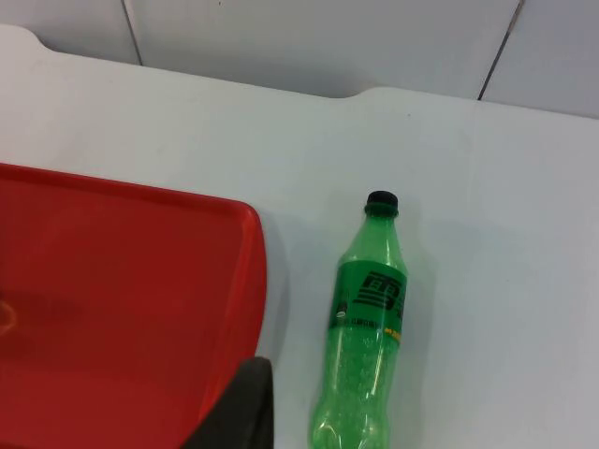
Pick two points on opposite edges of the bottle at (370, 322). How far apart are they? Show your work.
Actual span ≈ 5.7 cm
Endpoints: (330, 318), (400, 326)
Span in the image = √((400 - 330)² + (326 - 318)²) = 70 px
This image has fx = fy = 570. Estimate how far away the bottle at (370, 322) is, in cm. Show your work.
Distance = focal length × actual span / span in the image = 570 × 5.7 / 70 = 46.4 cm
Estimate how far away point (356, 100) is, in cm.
63.5
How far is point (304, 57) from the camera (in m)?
0.631
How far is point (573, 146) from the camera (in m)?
0.611
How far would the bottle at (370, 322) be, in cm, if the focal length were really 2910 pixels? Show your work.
Distance = focal length × actual span / span in the image = 2910 × 5.7 / 70 = 237.0 cm
